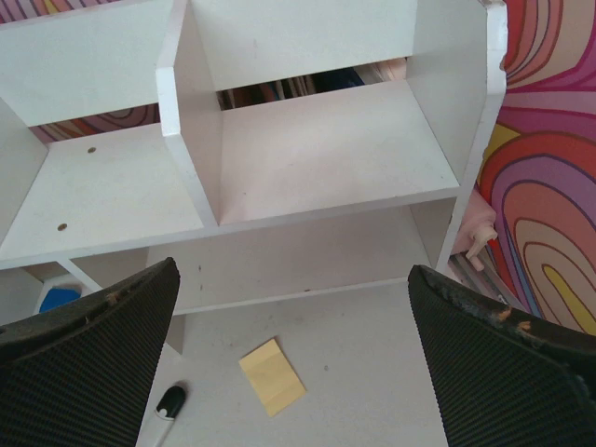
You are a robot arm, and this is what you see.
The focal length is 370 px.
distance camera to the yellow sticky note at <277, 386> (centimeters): 43.8
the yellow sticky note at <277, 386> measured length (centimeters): 7.6
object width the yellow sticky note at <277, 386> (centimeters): 4.9
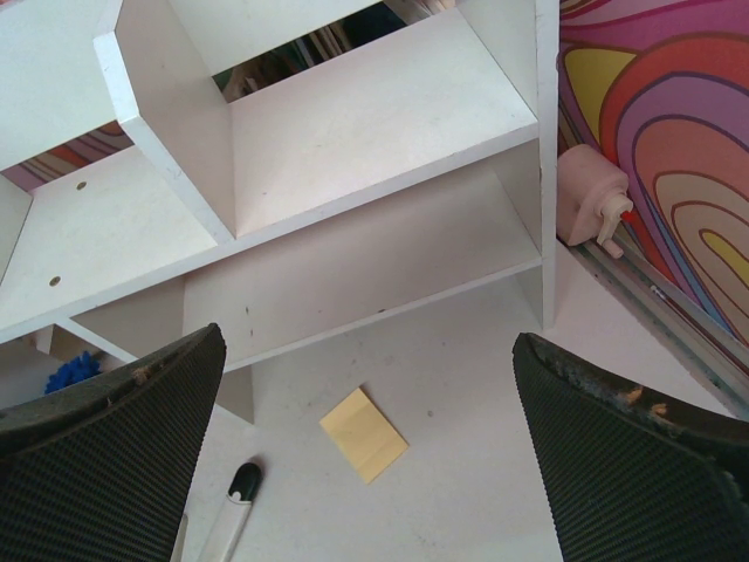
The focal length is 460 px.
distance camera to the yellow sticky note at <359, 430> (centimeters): 44.3
